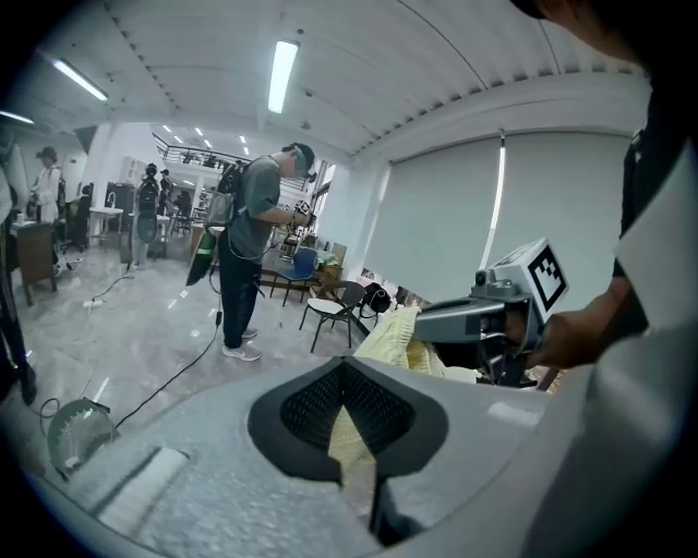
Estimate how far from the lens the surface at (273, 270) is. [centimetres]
232.9 cm

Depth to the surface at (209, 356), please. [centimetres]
98.1 cm

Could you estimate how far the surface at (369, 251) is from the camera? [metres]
2.641 m

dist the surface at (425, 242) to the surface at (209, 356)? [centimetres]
229.1 cm

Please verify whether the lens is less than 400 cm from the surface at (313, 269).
yes

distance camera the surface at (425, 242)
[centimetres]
170.1 cm

